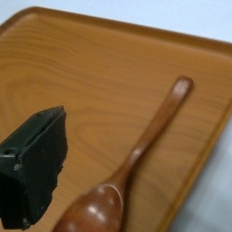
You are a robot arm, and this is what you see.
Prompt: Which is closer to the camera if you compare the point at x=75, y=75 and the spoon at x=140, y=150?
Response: The spoon at x=140, y=150, it seems.

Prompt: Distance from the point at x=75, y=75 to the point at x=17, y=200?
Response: The distance is about 22.7 centimeters.

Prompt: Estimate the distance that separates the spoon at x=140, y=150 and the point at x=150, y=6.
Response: Close to 22.4 centimeters.

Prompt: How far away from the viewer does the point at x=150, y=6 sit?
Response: Depth: 33.0 centimeters.

